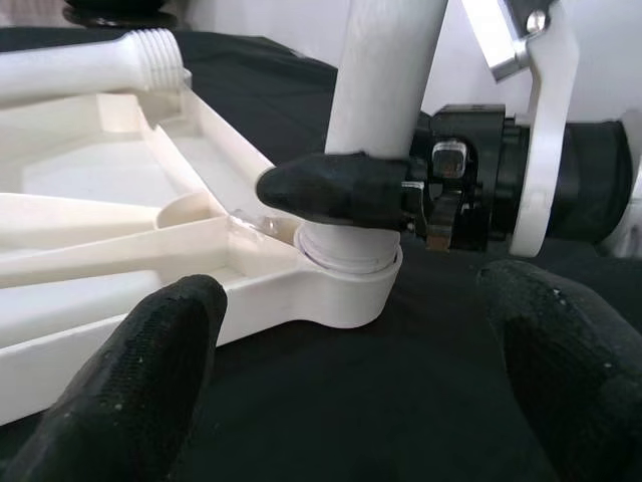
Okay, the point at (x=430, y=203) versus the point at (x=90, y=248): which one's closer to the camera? The point at (x=430, y=203).
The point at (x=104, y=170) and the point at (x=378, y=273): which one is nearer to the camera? The point at (x=378, y=273).
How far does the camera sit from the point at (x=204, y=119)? 35.9cm.
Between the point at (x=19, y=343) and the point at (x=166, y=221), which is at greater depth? The point at (x=166, y=221).
